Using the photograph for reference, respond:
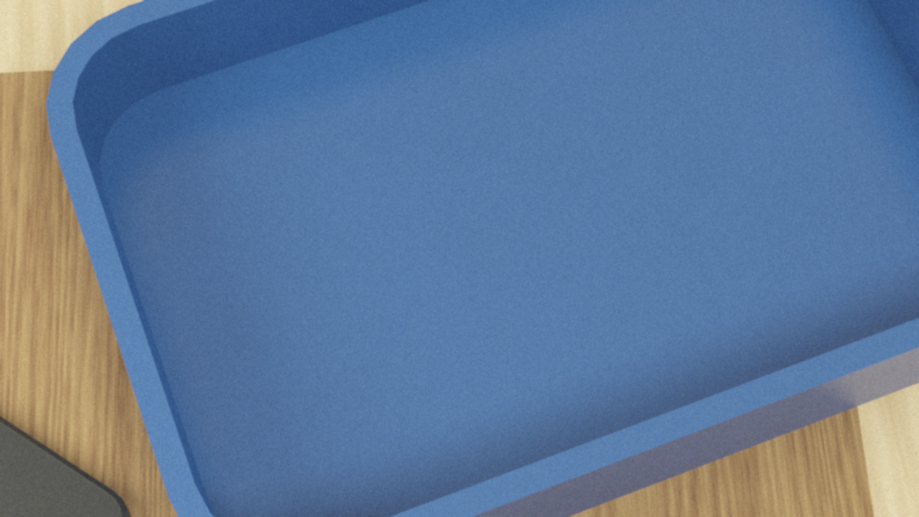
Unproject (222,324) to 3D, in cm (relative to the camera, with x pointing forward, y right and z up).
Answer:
(49.7, -7.0, -2.0)

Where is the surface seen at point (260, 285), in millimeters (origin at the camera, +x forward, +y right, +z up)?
(502, -59, -8)

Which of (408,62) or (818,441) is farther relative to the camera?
(408,62)

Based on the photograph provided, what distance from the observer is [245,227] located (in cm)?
50.9

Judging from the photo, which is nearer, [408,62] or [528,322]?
[528,322]

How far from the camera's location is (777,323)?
497 mm

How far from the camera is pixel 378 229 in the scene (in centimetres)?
50.9

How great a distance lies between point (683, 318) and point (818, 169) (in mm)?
66

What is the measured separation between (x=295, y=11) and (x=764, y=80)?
14.8cm

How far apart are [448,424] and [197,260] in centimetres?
9.1

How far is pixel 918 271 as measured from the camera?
0.503 metres

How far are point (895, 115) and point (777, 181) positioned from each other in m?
0.045

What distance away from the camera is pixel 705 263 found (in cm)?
50.4

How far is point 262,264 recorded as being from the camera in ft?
1.655

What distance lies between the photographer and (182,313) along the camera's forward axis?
19.62 inches

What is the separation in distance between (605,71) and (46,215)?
0.585 ft

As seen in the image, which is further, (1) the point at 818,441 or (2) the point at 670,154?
(2) the point at 670,154

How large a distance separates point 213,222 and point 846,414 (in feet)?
0.643

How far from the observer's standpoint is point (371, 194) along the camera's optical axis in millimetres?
513

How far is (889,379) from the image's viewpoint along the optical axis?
47.4 centimetres

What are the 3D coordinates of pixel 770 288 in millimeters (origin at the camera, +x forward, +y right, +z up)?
(501, 92, -9)
